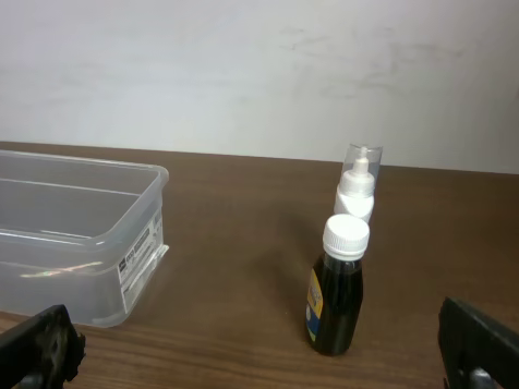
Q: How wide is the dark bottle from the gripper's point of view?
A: Roughly 1.5 inches.
